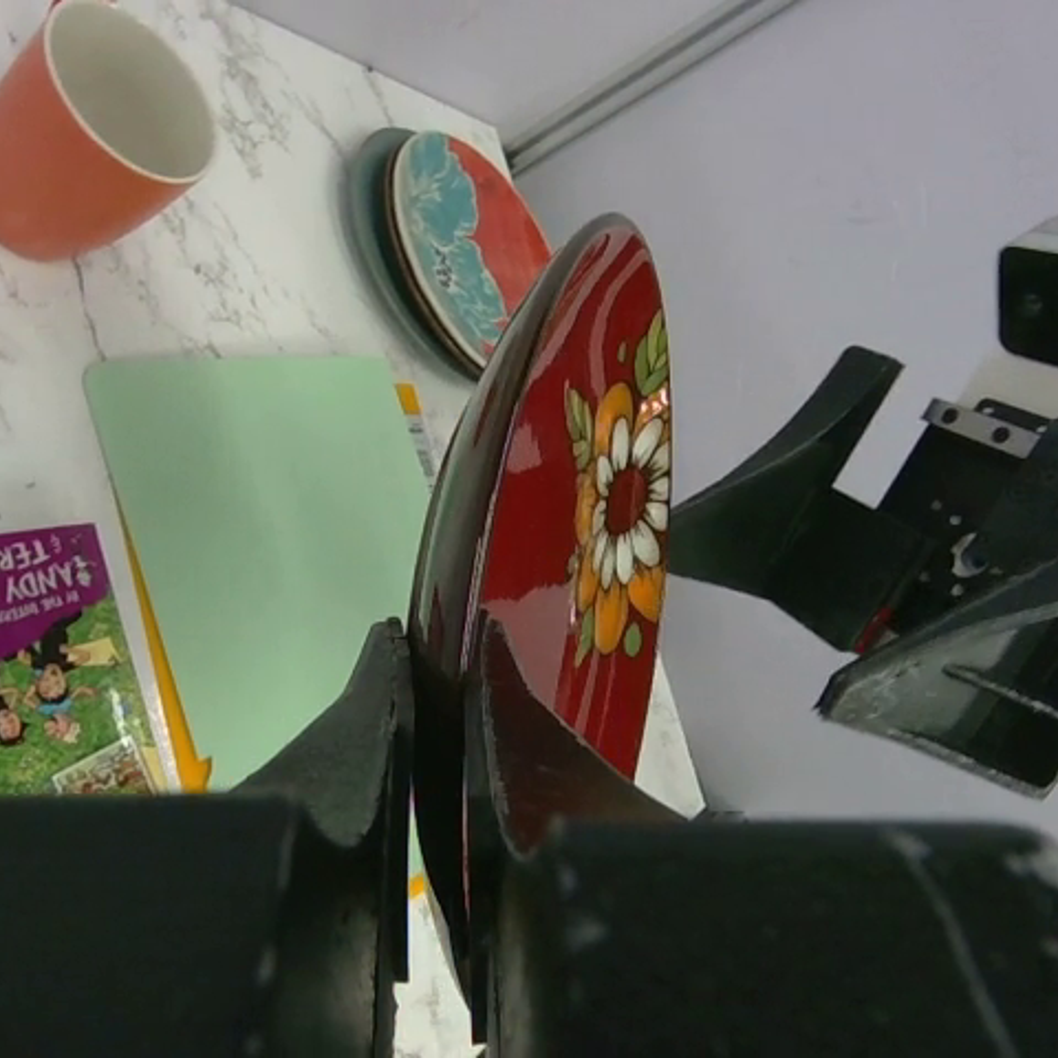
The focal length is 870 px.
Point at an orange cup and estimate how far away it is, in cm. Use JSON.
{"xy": [56, 120], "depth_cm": 33.9}
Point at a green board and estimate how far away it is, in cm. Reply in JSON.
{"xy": [267, 472], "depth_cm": 48.9}
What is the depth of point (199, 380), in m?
0.472
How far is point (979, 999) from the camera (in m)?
0.029
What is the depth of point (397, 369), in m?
0.626
